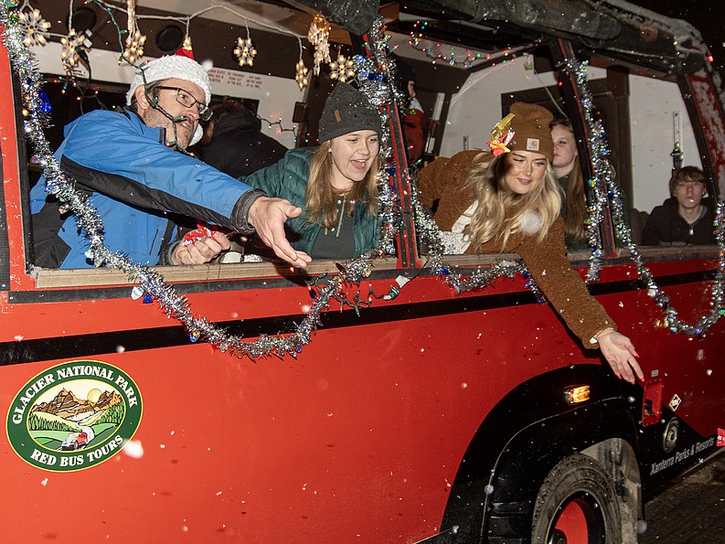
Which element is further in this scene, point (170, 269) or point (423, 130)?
point (423, 130)

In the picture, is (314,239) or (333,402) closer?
(333,402)

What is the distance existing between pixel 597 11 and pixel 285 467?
234 centimetres

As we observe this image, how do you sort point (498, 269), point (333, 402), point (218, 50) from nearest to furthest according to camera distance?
point (333, 402), point (498, 269), point (218, 50)

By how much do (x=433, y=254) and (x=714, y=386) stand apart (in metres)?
2.48

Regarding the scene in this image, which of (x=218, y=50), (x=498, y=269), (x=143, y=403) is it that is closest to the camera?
(x=143, y=403)

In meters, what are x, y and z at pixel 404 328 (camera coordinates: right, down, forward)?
(0.15, 0.19, 2.42)

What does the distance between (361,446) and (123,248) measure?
3.24 feet

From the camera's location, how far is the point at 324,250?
2790mm

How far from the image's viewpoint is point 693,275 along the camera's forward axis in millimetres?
3849

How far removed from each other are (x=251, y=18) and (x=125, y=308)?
3.24m

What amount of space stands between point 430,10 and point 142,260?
1372mm

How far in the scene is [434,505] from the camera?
2545mm

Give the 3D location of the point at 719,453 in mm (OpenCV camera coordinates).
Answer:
(2173, 1107, 4281)

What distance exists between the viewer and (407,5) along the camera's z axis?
8.29 ft

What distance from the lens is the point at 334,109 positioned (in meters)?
2.88

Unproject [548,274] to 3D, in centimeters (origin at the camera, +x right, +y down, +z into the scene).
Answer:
(76, 1, 285)

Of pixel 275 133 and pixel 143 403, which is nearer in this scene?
pixel 143 403

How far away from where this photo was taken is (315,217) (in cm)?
284

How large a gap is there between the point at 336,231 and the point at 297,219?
0.54 ft

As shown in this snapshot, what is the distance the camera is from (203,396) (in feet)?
6.39

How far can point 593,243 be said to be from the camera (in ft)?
10.5

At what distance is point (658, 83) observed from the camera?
4491 millimetres
